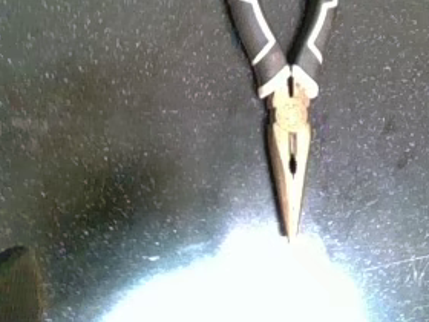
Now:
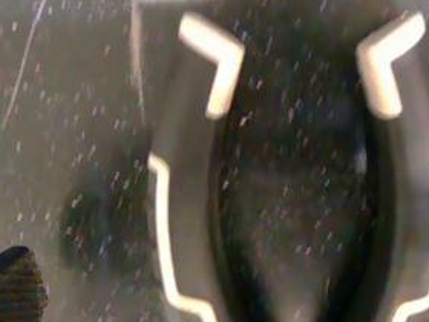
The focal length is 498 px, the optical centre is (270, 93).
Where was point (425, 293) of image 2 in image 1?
[332, 0]
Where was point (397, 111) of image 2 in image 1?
out of view
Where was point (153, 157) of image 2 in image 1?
out of view
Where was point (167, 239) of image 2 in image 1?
out of view
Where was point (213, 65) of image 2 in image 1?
out of view
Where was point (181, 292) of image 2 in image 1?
out of view
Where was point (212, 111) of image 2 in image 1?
out of view
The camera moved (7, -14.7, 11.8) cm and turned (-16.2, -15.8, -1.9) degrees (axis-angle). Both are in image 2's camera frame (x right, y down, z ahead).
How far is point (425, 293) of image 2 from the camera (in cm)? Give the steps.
Match in image 1: (332, 0)
Lens distortion: small
Corrected for the turn = (332, 0) rotated by (16.2, 15.8, 1.9) degrees = (503, -169)
Disparity in y = -169 − 293 = -462 px
Pixels from centre = -169 − 93 = -262 px
Depth = (focal length × move down − pixels from centre × move ahead) / disparity = (498 × (-14.7) − (-262) × 11.8) / (-462) = (-7320.6 − (-3091.6)) / (-462) = -4229 / (-462) = 9.2 cm
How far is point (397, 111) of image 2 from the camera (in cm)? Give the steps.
Match in image 1: out of view, so can't triangulate
Depth by eye ≈ 8.8 cm
